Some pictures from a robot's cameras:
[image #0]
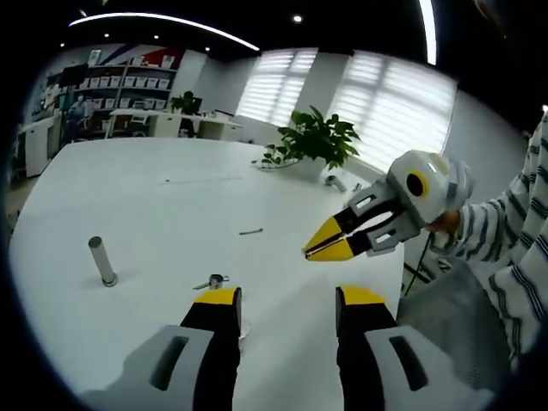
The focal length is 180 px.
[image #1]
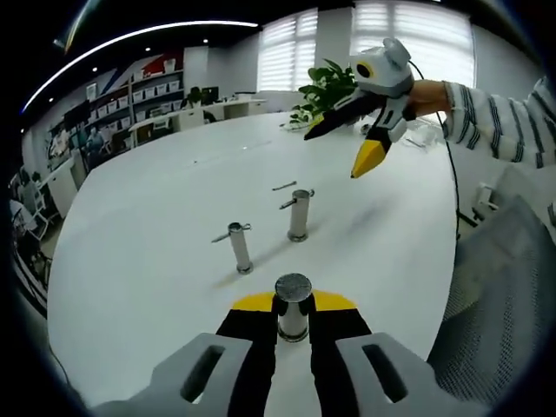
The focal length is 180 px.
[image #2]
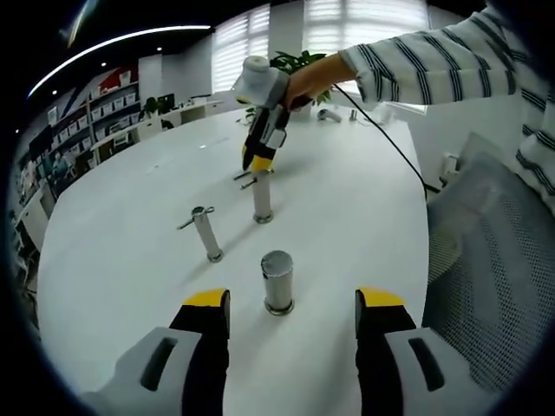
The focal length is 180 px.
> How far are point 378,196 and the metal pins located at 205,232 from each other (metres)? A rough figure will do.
0.27 m
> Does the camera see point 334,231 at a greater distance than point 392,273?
yes
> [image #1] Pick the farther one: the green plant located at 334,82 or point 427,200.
the green plant located at 334,82
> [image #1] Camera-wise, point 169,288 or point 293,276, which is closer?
point 293,276
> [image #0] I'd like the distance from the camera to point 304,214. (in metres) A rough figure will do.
0.51 m
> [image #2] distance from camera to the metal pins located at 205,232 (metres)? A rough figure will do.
0.16 m
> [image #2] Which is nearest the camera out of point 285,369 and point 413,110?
point 285,369
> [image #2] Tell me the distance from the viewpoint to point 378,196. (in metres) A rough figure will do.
0.29 m
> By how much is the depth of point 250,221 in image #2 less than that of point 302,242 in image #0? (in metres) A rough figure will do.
0.14 m
